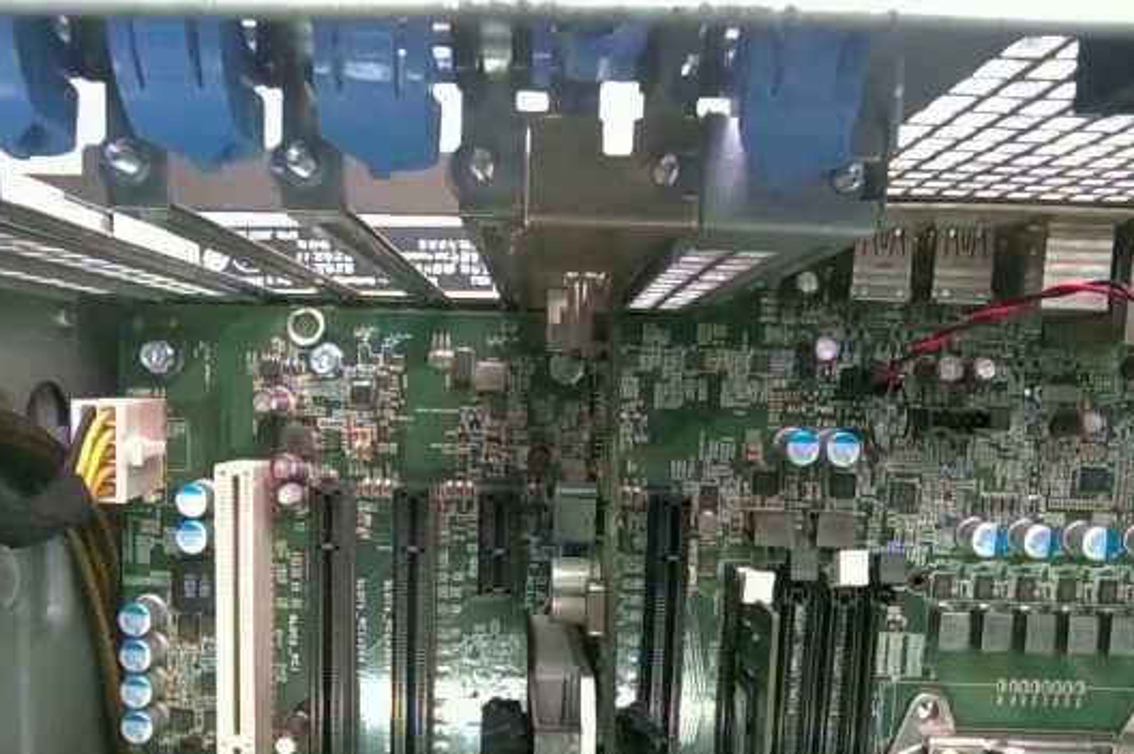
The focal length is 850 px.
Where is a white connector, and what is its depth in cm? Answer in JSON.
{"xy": [138, 416], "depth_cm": 19.2}
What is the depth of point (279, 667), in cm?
21.0
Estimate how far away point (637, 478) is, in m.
0.206
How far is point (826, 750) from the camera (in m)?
0.210
